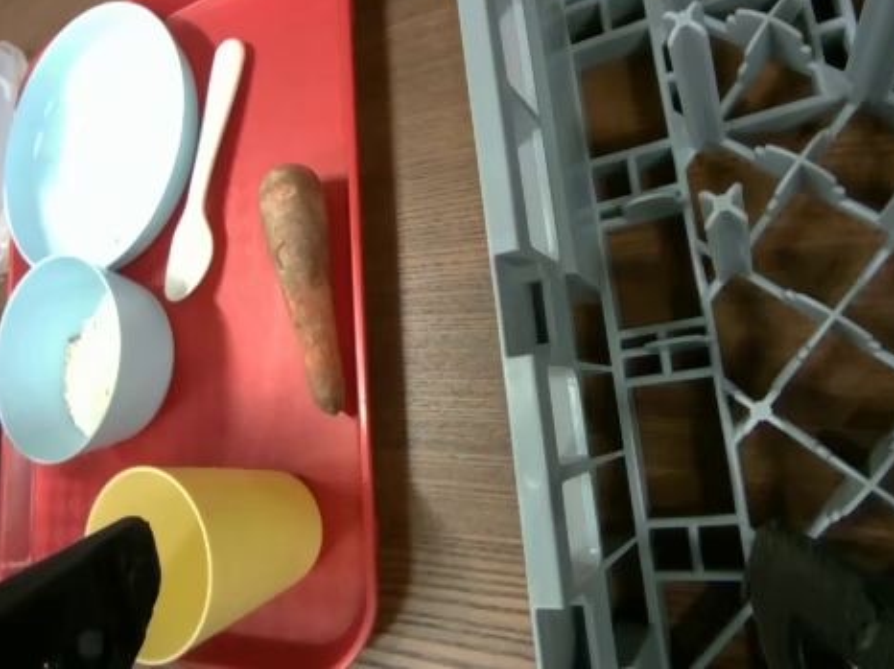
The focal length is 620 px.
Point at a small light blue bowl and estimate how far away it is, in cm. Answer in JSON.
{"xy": [60, 294], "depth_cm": 37.9}
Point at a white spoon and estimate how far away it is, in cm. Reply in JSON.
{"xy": [192, 238], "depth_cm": 35.9}
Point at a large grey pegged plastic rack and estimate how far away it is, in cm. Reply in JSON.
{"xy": [524, 16], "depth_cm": 21.8}
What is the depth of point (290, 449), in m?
0.324
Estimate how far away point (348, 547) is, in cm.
30.2
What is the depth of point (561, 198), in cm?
21.4
